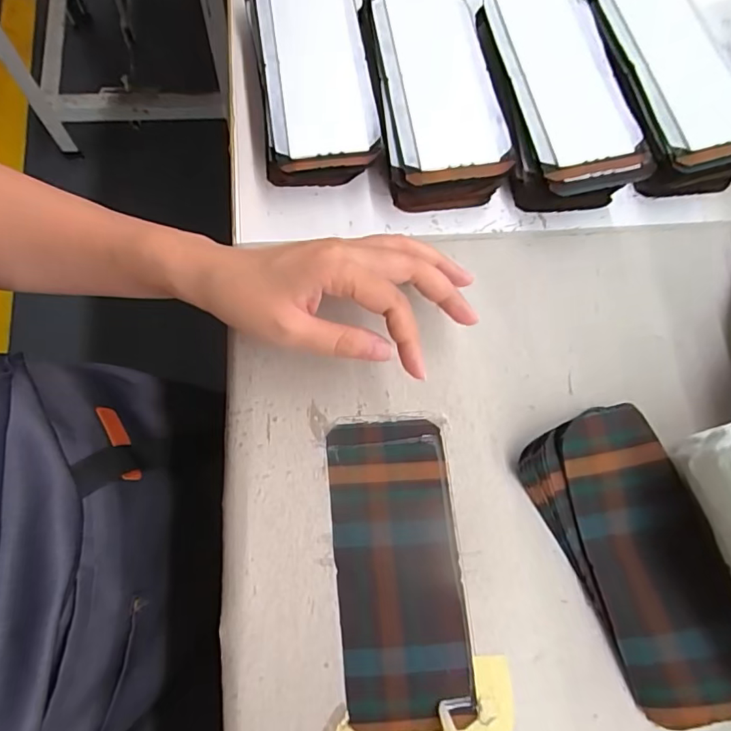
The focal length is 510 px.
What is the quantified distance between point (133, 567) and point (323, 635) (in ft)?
0.498

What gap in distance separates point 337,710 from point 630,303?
311mm

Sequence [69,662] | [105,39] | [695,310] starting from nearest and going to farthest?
1. [69,662]
2. [695,310]
3. [105,39]

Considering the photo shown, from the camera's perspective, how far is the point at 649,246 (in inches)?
14.76

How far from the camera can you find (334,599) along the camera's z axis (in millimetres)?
289

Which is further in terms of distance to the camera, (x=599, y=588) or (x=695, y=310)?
(x=695, y=310)

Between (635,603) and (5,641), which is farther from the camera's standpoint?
(635,603)

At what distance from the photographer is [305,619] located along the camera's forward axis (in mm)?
284

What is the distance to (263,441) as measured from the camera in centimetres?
30.5

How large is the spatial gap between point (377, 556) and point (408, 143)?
0.856 ft

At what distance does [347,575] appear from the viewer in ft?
0.961

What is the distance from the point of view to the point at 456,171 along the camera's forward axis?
1.100ft

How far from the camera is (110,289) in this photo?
0.322 metres

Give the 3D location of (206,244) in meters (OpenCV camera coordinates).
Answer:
(-0.099, -0.074, 0.301)

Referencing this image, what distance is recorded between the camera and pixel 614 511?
12.26 inches

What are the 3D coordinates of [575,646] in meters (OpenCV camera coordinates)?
(0.116, 0.158, 0.299)

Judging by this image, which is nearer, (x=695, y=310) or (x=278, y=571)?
(x=278, y=571)

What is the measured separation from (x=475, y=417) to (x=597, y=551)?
10.0cm

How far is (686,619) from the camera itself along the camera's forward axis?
30.0cm

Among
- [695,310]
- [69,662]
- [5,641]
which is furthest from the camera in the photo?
[695,310]

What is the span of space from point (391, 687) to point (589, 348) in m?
0.239

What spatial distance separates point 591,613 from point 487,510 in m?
0.078

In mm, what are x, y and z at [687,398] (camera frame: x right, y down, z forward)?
(203, 21, 345)
